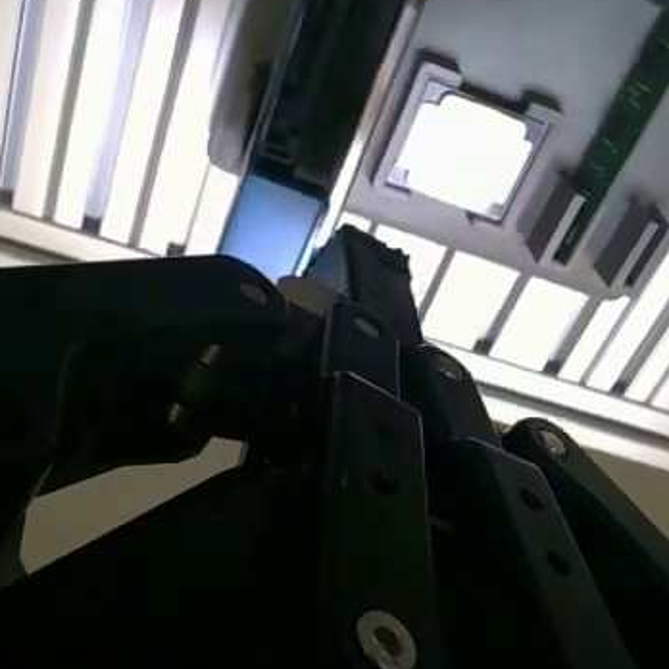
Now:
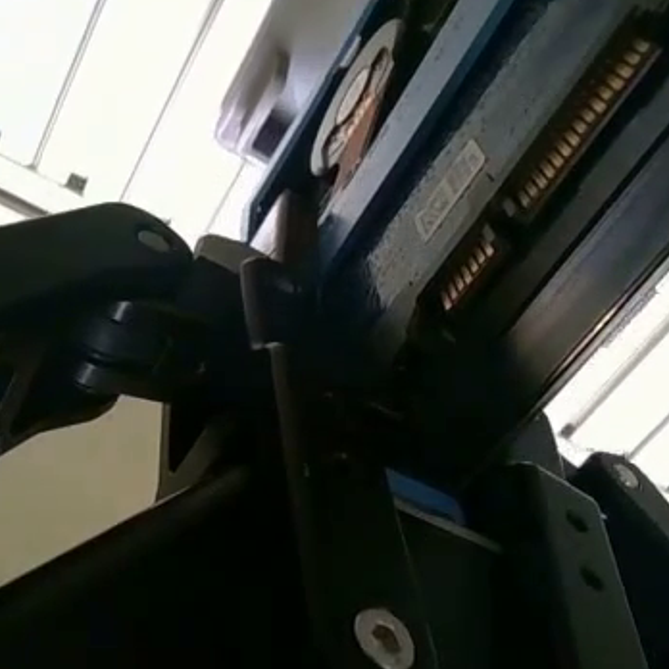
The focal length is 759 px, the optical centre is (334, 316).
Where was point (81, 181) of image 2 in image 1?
[95, 223]
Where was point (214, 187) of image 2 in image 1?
[219, 207]
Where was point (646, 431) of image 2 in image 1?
out of view
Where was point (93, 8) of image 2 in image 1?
[73, 60]
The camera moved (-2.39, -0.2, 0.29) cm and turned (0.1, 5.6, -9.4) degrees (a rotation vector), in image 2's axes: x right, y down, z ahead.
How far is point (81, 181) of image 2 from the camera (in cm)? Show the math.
Match in image 1: (95, 223)
Lens distortion: small
Without the rotation = (95, 223) rotated by (-0.1, -5.6, 9.4) degrees = (30, 176)
Parallax in x = 30 - 81 = -51 px
Pixels from centre = 30 - 334 = -304 px
Depth = (focal length * move right - pixels from centre * move ahead) / parallax = (759 * (-2.39) - (-304) * 0.29) / (-51) = (-1814.01 - (-88.16)) / (-51) = -1725.85 / (-51) = 33.8 cm
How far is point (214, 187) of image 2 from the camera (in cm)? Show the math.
Match in image 1: (219, 207)
Lens distortion: small
Without the rotation = (219, 207) rotated by (-0.1, -5.6, 9.4) degrees = (162, 183)
Parallax in x = 162 - 214 = -52 px
Pixels from centre = 162 - 334 = -172 px
Depth = (focal length * move right - pixels from centre * move ahead) / parallax = (759 * (-2.39) - (-172) * 0.29) / (-52) = (-1814.01 - (-49.88)) / (-52) = -1764.13 / (-52) = 33.9 cm
